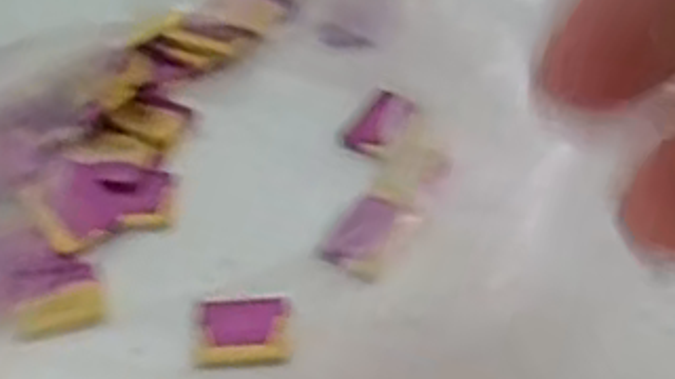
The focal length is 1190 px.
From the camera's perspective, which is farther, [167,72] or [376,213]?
[167,72]

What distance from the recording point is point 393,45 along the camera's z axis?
0.61 meters

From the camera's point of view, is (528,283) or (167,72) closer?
(528,283)

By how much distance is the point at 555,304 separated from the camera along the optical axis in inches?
18.80

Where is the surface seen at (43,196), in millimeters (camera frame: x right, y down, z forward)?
(-135, 4, 554)

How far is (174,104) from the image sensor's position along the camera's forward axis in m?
0.60

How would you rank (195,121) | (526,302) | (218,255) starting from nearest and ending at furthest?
(526,302) < (218,255) < (195,121)

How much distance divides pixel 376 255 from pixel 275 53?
0.15 metres

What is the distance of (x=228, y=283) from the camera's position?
1.736 ft

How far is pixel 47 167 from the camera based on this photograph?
56.1 cm

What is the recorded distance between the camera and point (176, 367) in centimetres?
50.3

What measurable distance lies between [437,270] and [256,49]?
0.604 feet

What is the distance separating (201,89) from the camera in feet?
2.00

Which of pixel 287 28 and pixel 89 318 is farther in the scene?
pixel 287 28

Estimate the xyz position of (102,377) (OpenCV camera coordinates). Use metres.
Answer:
(-0.098, 0.079, 0.499)

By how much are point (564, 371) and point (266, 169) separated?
19.0 cm

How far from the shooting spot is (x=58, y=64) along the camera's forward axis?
0.60 meters

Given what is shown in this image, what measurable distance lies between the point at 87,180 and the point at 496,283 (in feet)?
0.66

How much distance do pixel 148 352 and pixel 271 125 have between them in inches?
5.64

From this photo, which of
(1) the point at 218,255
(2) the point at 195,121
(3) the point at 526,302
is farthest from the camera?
(2) the point at 195,121

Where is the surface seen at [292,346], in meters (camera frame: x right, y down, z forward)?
(-0.019, 0.067, 0.504)

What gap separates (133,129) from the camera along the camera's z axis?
58.7cm

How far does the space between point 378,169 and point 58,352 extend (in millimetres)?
173
